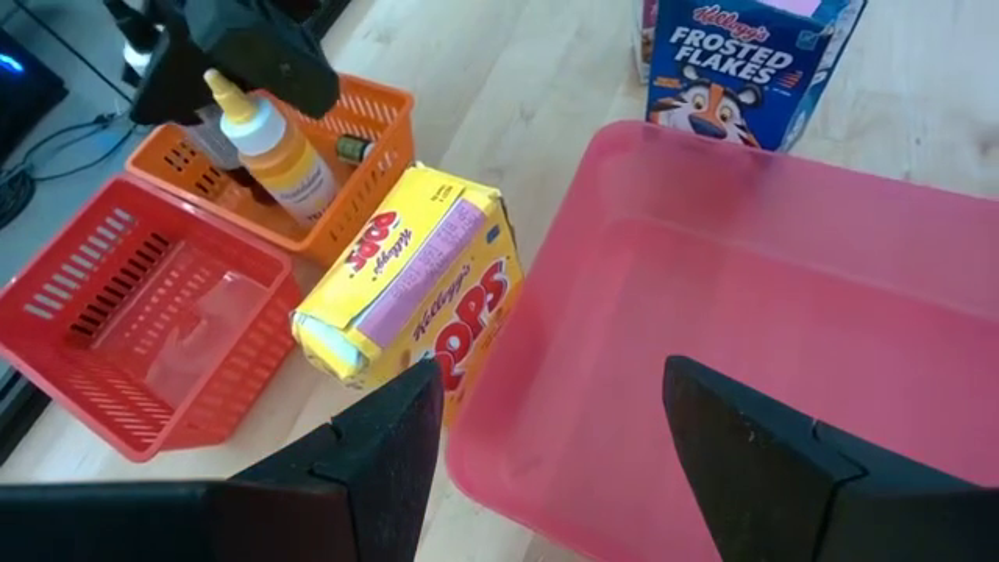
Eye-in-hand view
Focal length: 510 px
Input: Dragging the pink tray at [750, 314] to the left in the image: toward the centre or away from the centre?
Output: toward the centre
Input: After a horizontal flip of this photo, the gripper would be on which side of the small squeeze bottle at [278, 155]: right or left?
Output: left
Input: If the gripper needs to retreat from the small squeeze bottle at [278, 155], does it go left or right from the camera's viewpoint?
Output: right
